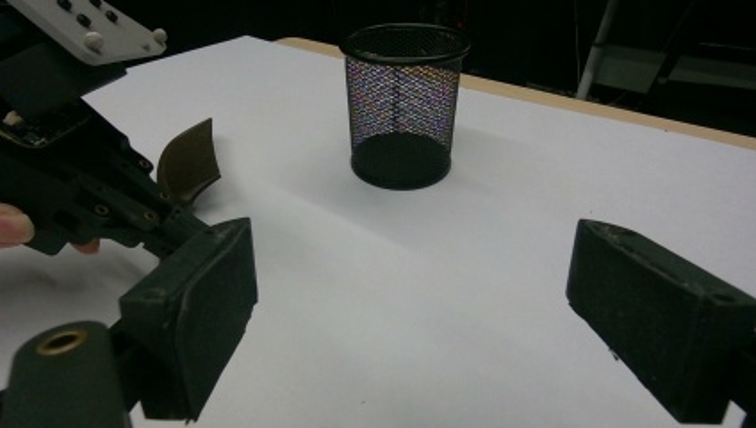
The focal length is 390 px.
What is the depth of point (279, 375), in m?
0.181
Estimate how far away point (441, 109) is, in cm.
26.3
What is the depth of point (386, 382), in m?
0.177
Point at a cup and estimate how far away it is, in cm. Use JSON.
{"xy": [402, 61], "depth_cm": 23.2}
